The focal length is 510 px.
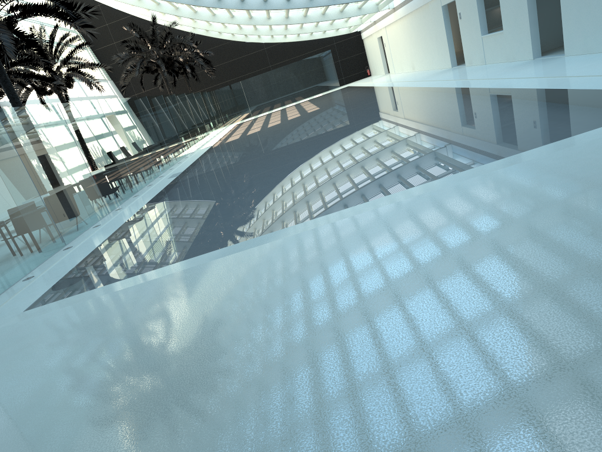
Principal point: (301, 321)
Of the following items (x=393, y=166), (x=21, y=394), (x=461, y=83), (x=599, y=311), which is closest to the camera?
(x=599, y=311)

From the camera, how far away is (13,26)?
11.3 meters

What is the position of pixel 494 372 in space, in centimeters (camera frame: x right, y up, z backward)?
(92, -24, -243)

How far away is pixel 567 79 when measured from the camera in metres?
9.54

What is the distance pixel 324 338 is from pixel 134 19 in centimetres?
4277

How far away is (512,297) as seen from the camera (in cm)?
300

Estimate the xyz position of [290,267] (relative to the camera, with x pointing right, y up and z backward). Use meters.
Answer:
(-0.10, 0.50, -4.73)

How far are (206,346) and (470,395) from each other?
2031 mm

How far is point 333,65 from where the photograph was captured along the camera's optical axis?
38.2 meters

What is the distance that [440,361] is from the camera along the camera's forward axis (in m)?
2.65

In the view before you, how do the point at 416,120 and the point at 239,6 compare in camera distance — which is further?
the point at 239,6

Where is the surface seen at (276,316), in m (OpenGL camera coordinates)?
(-0.19, 0.04, -3.83)

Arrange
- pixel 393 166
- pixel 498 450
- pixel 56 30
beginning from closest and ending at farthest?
pixel 498 450 < pixel 393 166 < pixel 56 30

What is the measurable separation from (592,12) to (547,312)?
11706 mm

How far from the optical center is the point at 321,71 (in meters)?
38.3

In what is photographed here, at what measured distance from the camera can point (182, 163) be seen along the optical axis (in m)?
20.3

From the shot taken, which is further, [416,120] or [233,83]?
[233,83]

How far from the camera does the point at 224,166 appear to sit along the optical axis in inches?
574

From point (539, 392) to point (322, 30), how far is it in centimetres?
3570

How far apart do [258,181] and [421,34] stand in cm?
1840

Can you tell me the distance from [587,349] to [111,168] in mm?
13813

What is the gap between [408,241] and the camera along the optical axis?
4.38 meters

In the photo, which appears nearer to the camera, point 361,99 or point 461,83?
point 461,83
